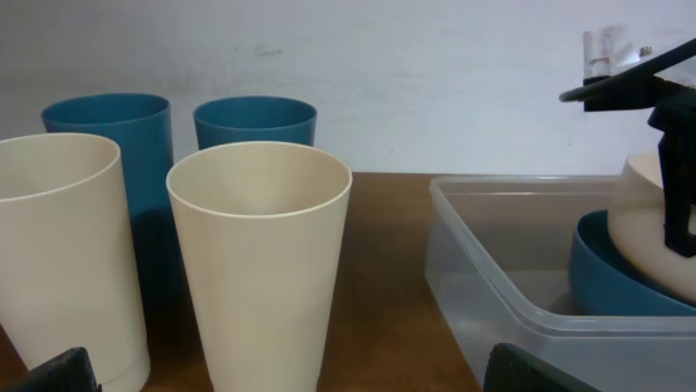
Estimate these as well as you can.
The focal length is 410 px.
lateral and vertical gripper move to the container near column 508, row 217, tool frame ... 20.3 cm to the right; 9.3 cm down
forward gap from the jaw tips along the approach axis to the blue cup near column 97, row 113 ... 26.1 cm
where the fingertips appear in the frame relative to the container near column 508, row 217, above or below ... below
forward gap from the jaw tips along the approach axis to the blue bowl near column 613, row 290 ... 17.4 cm
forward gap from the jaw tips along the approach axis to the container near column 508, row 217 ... 27.9 cm
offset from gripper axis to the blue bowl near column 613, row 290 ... 23.4 cm to the right; 10.2 cm down
